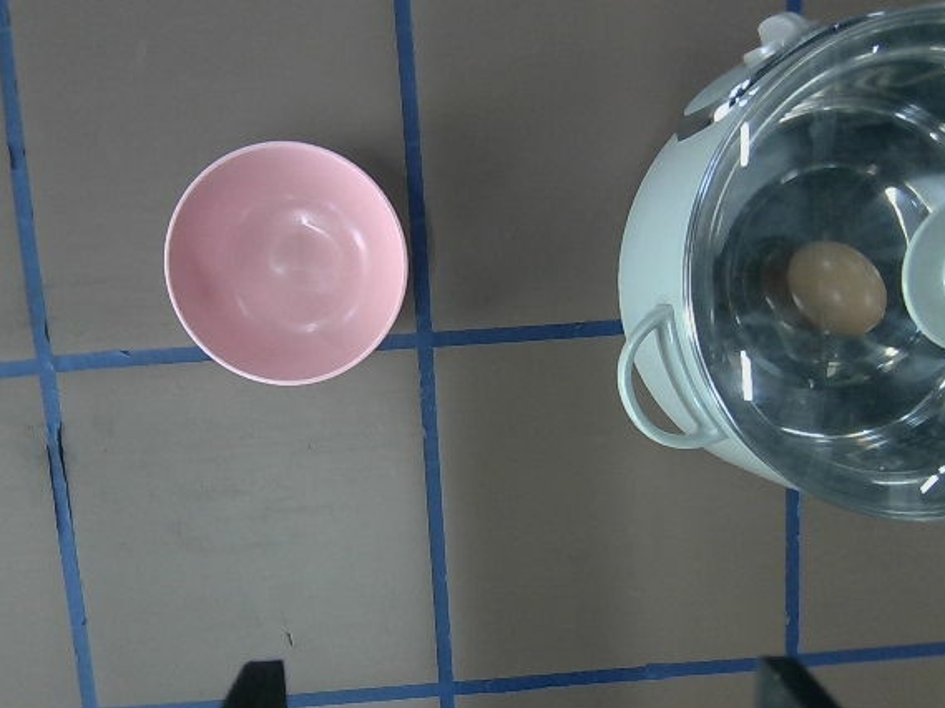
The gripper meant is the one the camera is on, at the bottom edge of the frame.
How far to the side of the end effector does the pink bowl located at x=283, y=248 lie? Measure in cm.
left 11.8

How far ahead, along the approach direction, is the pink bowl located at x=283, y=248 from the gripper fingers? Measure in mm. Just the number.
322

